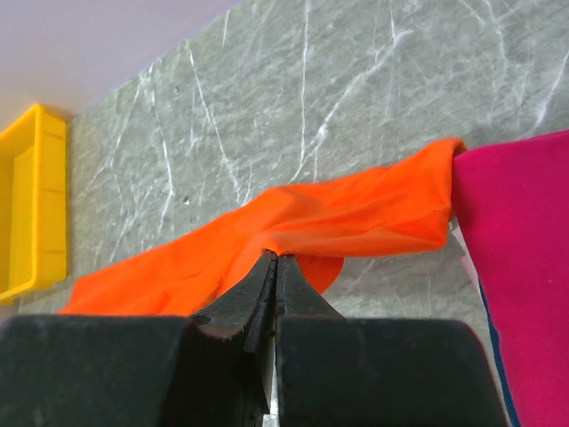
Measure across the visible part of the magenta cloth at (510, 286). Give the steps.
Real span ≈ 16.2 cm
Endpoints: (510, 143), (510, 390)
Apparent span = 390 - 143 = 247 px
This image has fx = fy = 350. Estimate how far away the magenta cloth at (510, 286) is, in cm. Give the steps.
Distance from the camera = focal length × real span / apparent span = 350 × 16.2 / 247 = 23.0 cm
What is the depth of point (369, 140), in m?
0.40
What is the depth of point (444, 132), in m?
0.36
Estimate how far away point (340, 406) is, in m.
0.03
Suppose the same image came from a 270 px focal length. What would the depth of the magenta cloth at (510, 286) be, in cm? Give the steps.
Distance from the camera = focal length × real span / apparent span = 270 × 16.2 / 247 = 17.7 cm
